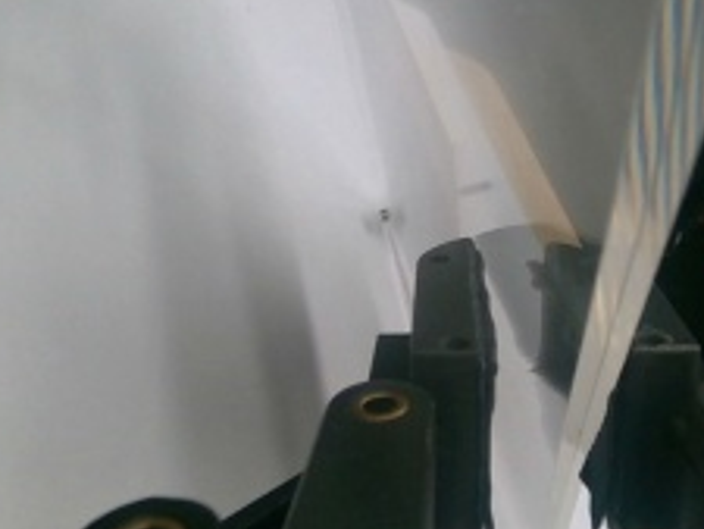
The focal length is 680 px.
**Question:** How far is the spot at 167,449 from me, looking through this camera (centimeters)?
**Answer:** 25.8 cm.

**Question:** From where the camera sits, does the spot at 452,493 lie nearer than the spot at 76,499? (yes/no)
**Answer:** Yes.

**Question:** Kindly provide the distance between the spot at 183,236 and the spot at 76,499. (Unit: centimeters)
**Answer:** 12.5 cm.

**Question:** how far apart the spot at 452,493 and the spot at 317,220
(Unit: centimeters)
**Answer:** 30.8 cm.

**Question:** Can you measure the spot at 92,505 to the spot at 167,449 (centimeters)?
**Answer:** 3.1 cm.

**Question:** Given the spot at 183,236 and the spot at 92,505, return the one farther from the camera.
**Answer:** The spot at 183,236.

